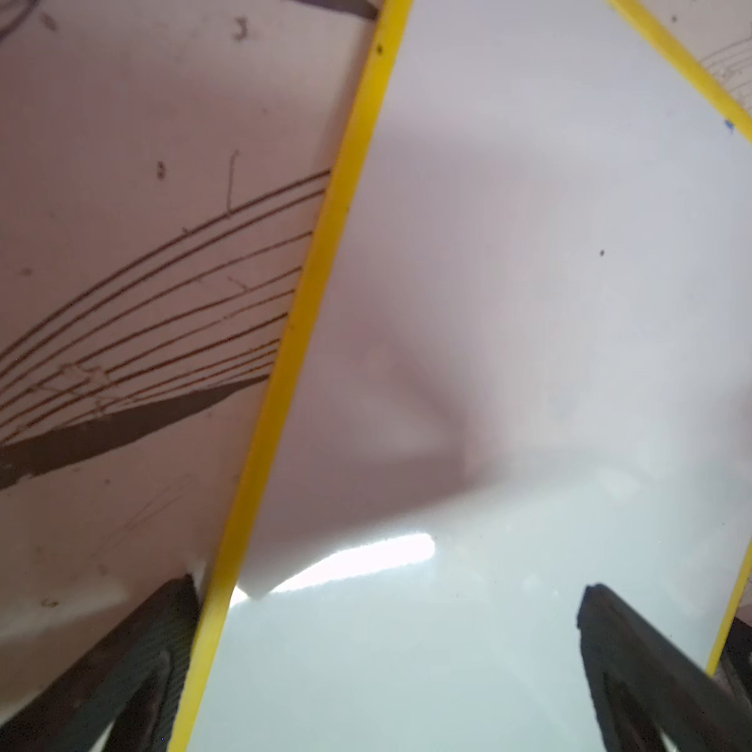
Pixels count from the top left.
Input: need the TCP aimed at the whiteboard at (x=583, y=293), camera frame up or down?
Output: up
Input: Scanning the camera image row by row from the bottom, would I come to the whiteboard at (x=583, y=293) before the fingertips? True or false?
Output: false
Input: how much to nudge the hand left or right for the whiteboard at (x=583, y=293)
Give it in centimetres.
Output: right by 5.5 centimetres
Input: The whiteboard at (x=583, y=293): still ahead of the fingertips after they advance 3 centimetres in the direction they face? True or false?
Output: true
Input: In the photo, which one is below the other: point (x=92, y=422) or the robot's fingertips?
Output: the robot's fingertips
